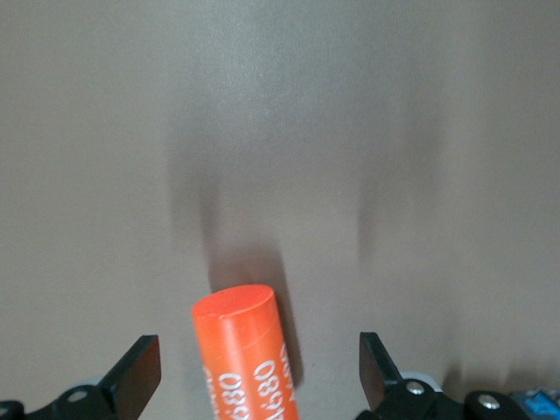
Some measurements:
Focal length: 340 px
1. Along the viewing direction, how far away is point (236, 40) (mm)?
194 millimeters
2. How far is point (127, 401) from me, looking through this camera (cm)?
11.8 centimeters
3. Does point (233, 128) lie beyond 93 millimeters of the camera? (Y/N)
Y
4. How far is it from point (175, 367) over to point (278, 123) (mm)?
165 millimeters
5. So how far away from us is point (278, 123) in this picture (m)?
0.197 meters
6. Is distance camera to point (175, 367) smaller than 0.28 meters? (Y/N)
Y
